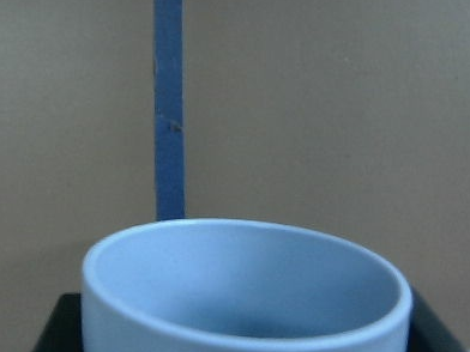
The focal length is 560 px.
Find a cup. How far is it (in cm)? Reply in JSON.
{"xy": [202, 305], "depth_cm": 16.0}
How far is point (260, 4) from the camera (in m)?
0.20
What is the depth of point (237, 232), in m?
0.18
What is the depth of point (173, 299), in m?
0.16
